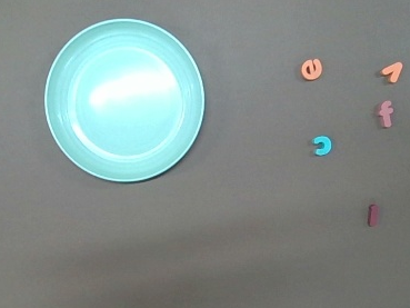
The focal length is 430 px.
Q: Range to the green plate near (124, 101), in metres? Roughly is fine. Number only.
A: 0.55
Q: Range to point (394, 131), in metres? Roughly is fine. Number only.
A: 0.59
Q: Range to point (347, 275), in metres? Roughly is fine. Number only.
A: 0.59
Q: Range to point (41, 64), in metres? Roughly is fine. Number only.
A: 0.54
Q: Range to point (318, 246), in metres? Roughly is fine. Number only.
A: 0.59
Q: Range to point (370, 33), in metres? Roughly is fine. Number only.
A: 0.58
